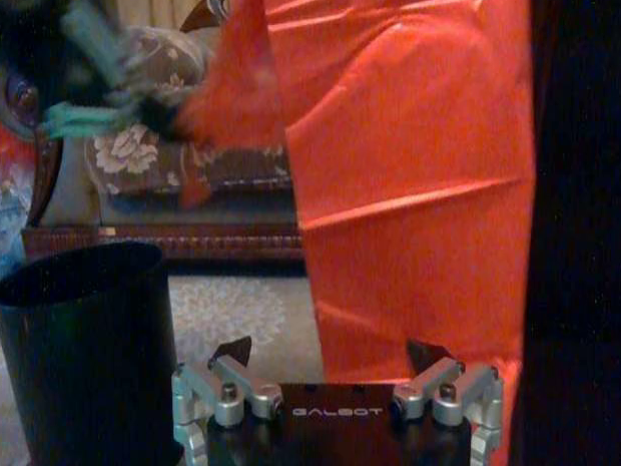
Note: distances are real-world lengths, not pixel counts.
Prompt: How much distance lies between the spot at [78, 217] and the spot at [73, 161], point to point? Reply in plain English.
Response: My estimate is 13.8cm.

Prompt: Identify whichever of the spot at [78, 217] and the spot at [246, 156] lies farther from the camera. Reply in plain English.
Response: I'd go with the spot at [78, 217].

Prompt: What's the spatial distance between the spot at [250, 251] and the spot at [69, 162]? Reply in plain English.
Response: Looks like 60.2cm.

